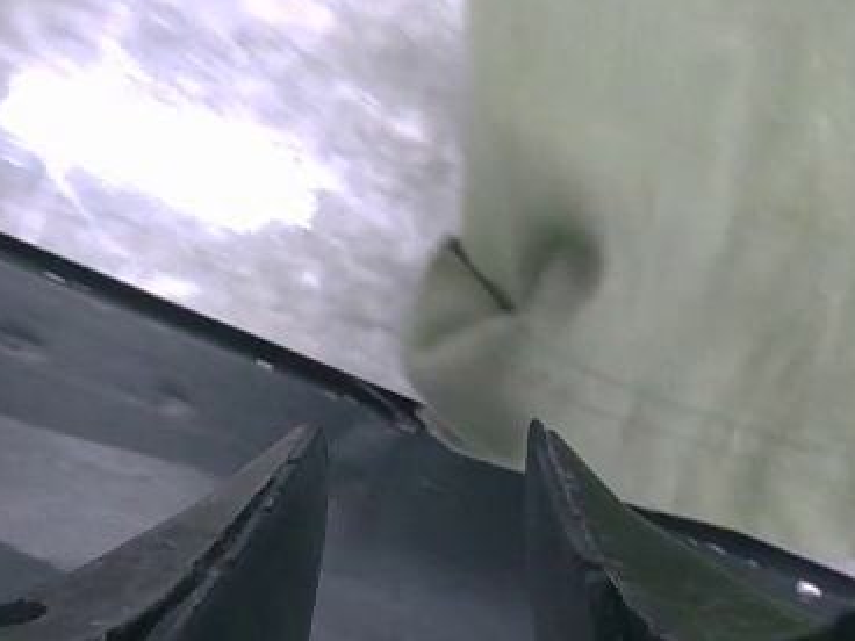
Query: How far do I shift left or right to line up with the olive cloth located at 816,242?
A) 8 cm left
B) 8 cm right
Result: B) 8 cm right
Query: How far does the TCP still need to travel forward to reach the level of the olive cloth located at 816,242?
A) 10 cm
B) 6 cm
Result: B) 6 cm
